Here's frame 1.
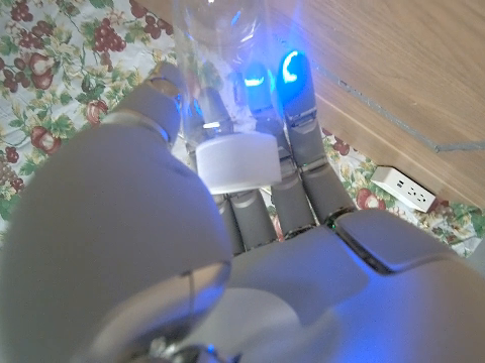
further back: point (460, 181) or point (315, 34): point (460, 181)
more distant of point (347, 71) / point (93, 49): point (93, 49)
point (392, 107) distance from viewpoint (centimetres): 32.2
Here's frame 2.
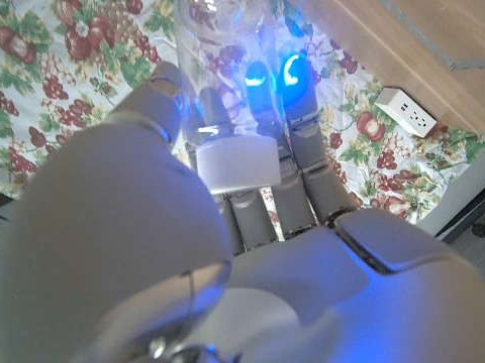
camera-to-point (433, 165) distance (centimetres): 60.0
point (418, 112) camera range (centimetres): 52.6
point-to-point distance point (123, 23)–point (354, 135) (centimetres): 64.1
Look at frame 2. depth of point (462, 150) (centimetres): 57.3
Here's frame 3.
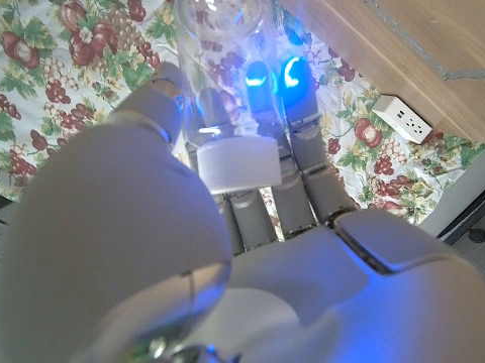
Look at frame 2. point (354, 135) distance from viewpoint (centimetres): 62.0
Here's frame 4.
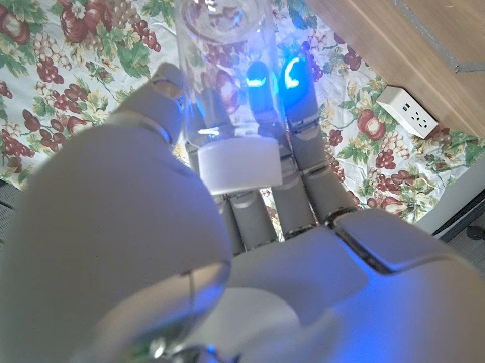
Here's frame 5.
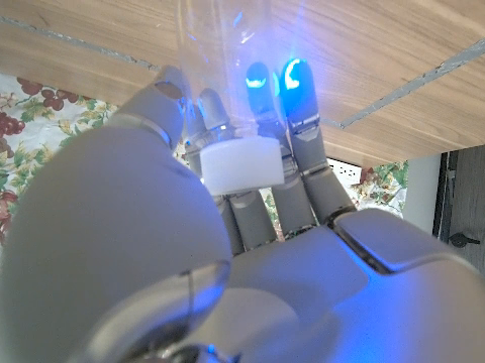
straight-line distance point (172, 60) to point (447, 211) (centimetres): 209.4
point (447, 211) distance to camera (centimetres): 159.2
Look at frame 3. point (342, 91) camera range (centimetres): 59.8
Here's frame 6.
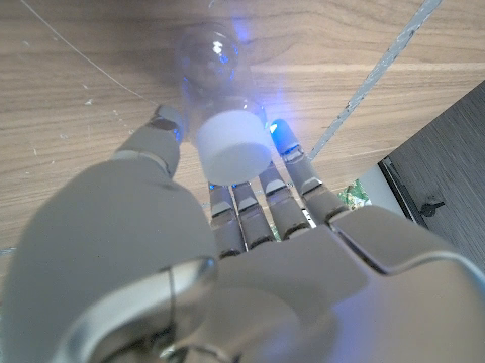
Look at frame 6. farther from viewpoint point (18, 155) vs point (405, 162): point (405, 162)
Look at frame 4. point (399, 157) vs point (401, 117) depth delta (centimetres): 8.1
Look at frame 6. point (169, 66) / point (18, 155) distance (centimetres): 13.2
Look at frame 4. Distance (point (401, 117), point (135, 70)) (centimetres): 67.1
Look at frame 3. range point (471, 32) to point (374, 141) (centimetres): 41.0
